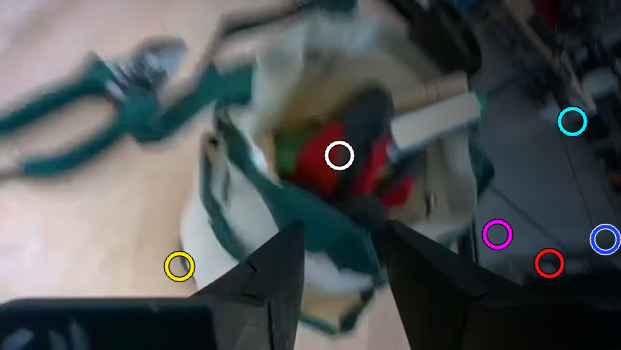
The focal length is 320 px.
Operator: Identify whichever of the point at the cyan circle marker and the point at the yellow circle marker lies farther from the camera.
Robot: The point at the cyan circle marker.
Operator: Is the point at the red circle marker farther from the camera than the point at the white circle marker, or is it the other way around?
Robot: The point at the red circle marker.
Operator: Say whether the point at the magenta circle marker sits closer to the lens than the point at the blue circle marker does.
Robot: Yes.
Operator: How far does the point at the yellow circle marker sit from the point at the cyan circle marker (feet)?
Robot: 16.1 feet.
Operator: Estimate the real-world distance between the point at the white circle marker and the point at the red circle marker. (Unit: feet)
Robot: 9.1 feet.
